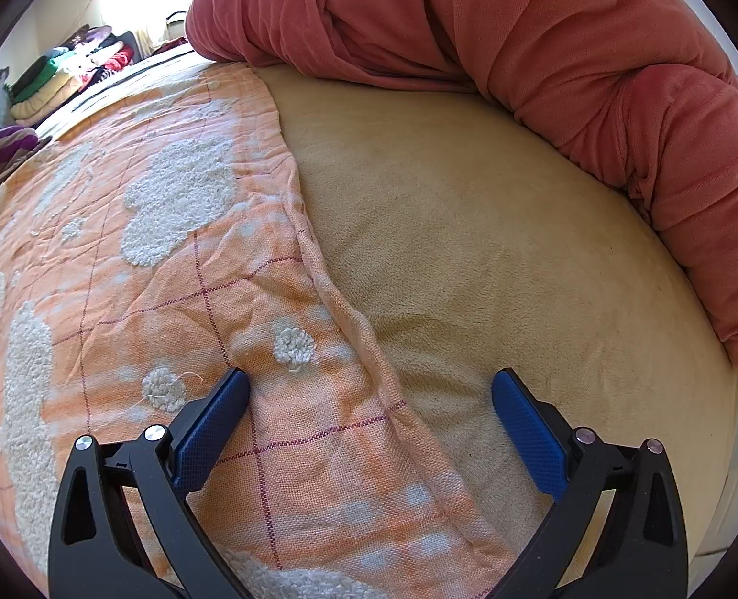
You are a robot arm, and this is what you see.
(1) Where along the depth axis is pixel column 457, row 160, counting from the camera, in centimeters? Round it. Just the number.
Solution: 18
(2) Tell me how far it is between pixel column 566, row 437 and pixel column 457, row 160. Measure in centimeters. Round it. Just the number.
Solution: 18
(3) Of the two, pixel column 345, row 268 and pixel column 566, row 437, which one is farther back?
Solution: pixel column 345, row 268
(4) So how far away from us is pixel column 408, row 300 in this picture, in centimeters? Round it. Just the number.
Solution: 11
(5) Work out how far pixel column 313, row 321 is from the camera's viewpoint. Measure in centimeters. Round it. Just the number.
Solution: 11
